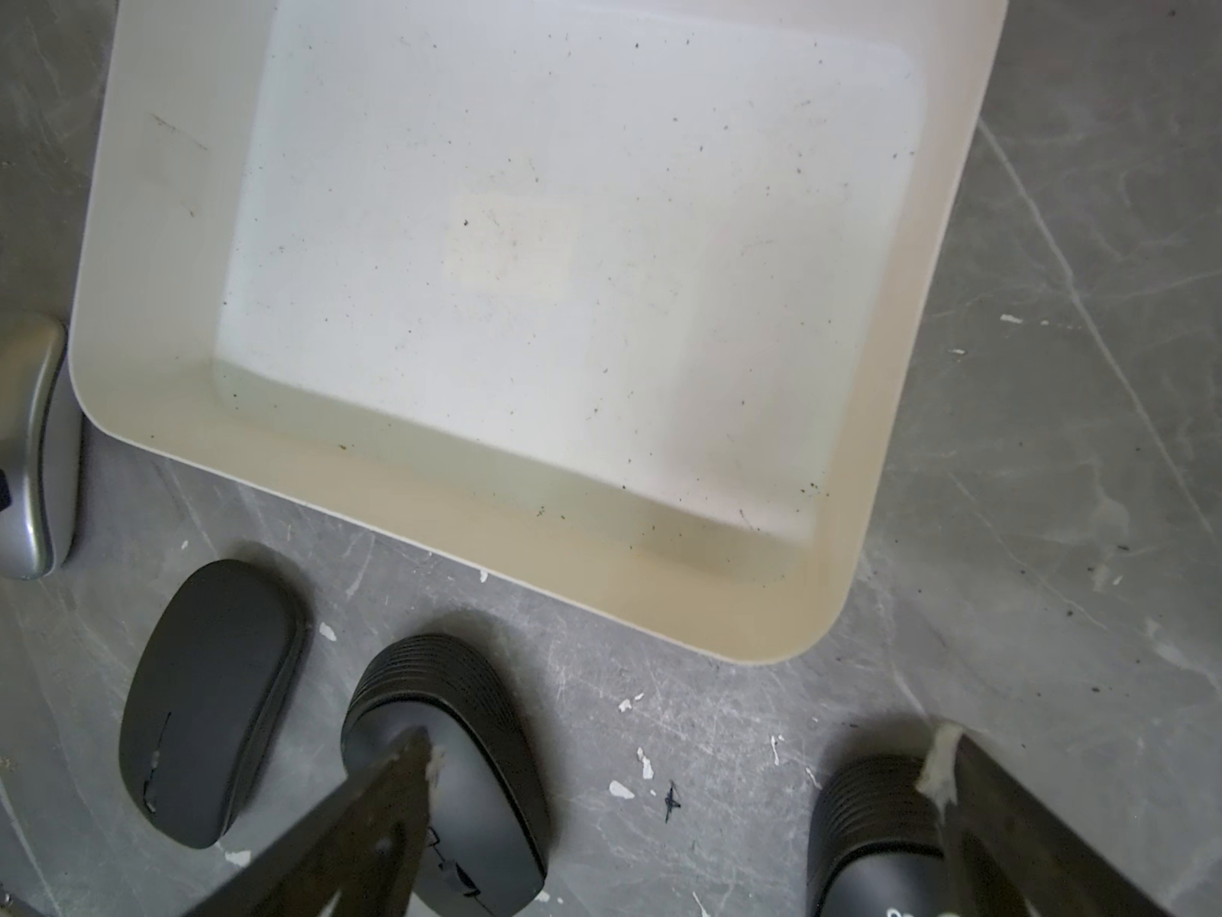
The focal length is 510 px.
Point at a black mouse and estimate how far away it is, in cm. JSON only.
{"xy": [211, 682], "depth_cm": 20.1}
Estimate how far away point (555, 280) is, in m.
0.19
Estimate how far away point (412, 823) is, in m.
0.09
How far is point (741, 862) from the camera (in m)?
0.18
